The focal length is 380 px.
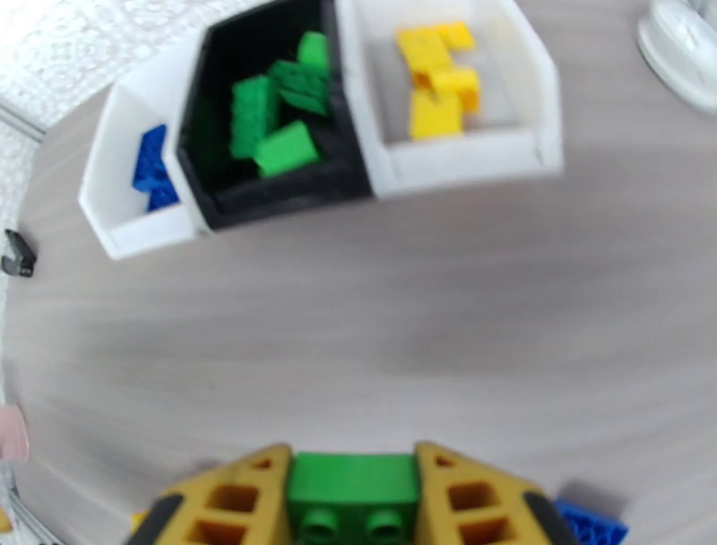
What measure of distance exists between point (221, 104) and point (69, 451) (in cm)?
42.2

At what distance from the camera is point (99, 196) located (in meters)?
0.264

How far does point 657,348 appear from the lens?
177mm

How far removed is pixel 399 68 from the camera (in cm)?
27.1

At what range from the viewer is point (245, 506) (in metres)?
0.069

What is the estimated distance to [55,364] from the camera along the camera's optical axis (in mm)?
329

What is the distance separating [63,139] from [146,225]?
42.5 centimetres

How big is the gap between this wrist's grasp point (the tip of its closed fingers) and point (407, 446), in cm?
13.9

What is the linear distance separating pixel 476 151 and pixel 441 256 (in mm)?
70

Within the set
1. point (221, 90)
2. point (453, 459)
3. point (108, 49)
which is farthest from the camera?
point (108, 49)

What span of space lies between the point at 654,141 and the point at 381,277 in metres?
0.248

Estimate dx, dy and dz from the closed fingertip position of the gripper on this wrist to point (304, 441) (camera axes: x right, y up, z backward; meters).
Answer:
(-0.036, -0.063, -0.142)

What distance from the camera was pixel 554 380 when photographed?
0.644 ft

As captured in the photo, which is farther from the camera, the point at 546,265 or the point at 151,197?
the point at 151,197

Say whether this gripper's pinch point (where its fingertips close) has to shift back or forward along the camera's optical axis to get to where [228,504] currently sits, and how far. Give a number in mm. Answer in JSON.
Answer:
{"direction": "back", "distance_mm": 21}

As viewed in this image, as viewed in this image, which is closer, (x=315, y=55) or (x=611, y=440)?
(x=611, y=440)

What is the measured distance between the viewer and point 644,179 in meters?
0.200

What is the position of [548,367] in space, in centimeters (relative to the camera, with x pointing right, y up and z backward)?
(11.8, -5.6, -19.9)

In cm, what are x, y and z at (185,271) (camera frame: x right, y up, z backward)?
(-14.1, 0.3, -28.9)

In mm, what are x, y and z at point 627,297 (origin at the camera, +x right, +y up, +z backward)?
(177, -14, -191)

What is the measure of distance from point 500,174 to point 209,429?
27.1 cm

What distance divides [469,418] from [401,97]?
0.765ft

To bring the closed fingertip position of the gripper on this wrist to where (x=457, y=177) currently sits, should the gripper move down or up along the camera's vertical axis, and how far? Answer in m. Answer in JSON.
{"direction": "up", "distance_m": 0.107}

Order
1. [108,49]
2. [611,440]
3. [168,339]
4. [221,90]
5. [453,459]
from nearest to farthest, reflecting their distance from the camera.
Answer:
[453,459]
[611,440]
[221,90]
[168,339]
[108,49]

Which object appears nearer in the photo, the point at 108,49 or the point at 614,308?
the point at 614,308

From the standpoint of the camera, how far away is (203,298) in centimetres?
27.8

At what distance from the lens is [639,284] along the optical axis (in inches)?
7.48
